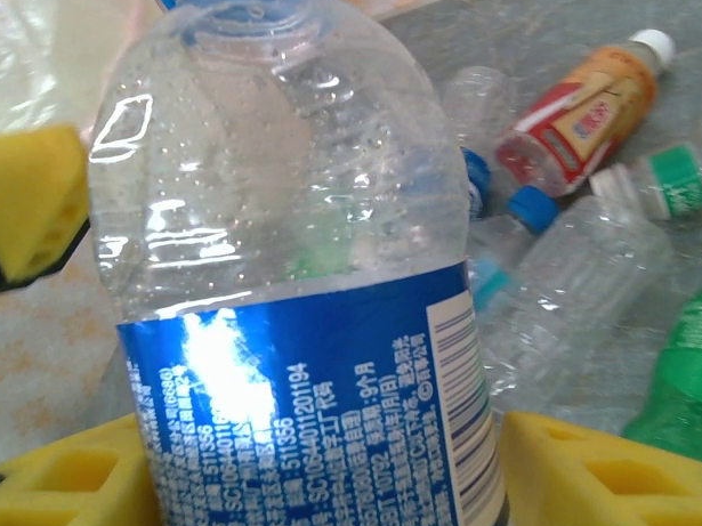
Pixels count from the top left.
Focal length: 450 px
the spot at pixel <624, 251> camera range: 23 centimeters.
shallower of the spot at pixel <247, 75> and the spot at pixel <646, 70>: The spot at pixel <247, 75>.
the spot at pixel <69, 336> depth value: 68 centimeters.
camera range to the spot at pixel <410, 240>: 7 centimeters.
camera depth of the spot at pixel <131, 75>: 7 centimeters.
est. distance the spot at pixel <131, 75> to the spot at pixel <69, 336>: 75 centimeters.
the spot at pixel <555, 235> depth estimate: 25 centimeters.
